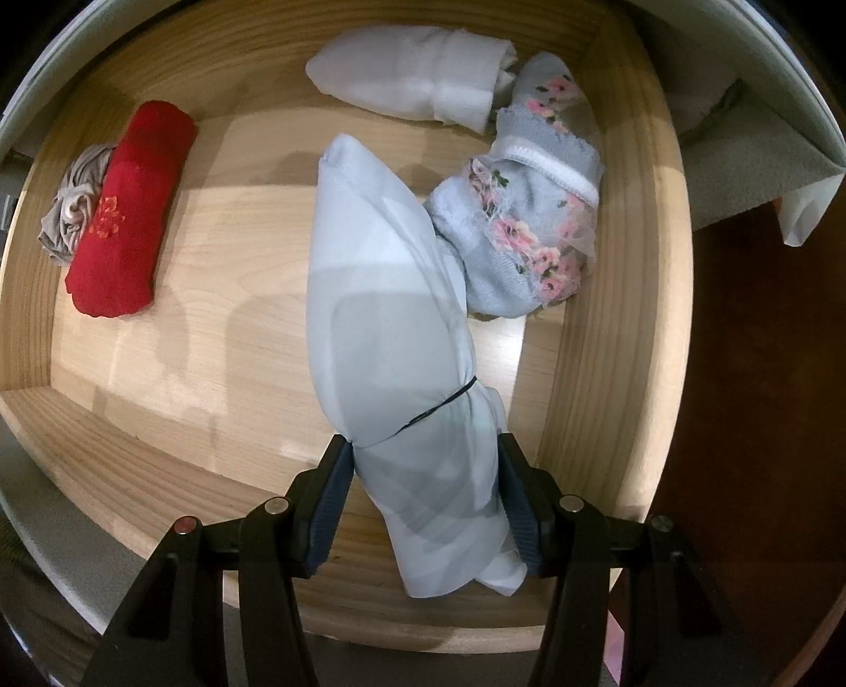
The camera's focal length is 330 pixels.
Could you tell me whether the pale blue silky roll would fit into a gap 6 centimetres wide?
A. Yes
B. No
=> A
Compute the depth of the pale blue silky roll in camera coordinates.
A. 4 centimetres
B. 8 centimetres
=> B
